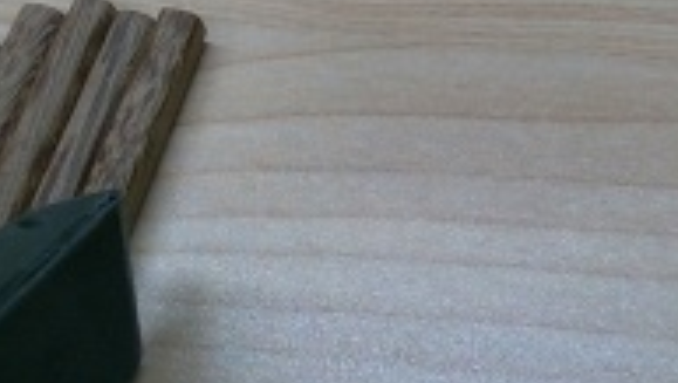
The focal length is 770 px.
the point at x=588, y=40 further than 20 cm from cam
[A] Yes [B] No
[B] No
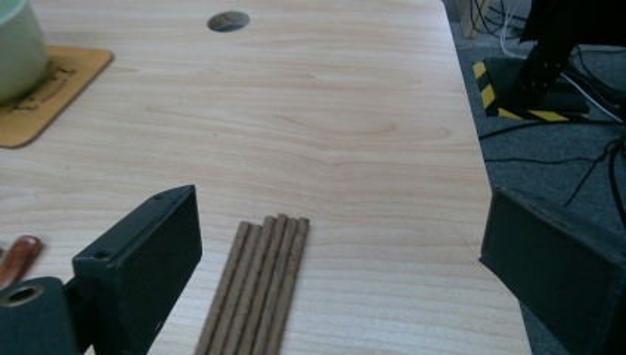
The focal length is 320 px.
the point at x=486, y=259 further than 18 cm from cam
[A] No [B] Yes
[A] No
